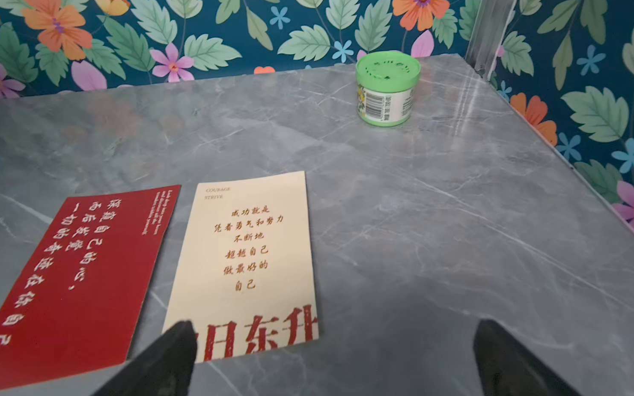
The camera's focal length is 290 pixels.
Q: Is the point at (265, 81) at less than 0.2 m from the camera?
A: no
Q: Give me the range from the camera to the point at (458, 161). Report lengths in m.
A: 0.282
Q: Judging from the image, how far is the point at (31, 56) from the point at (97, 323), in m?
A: 0.399
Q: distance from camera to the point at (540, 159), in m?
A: 0.287
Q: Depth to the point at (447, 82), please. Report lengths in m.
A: 0.380
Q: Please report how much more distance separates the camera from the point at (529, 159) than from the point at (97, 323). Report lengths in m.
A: 0.091
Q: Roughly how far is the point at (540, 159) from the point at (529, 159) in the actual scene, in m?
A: 0.011
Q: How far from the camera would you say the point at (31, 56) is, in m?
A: 0.384
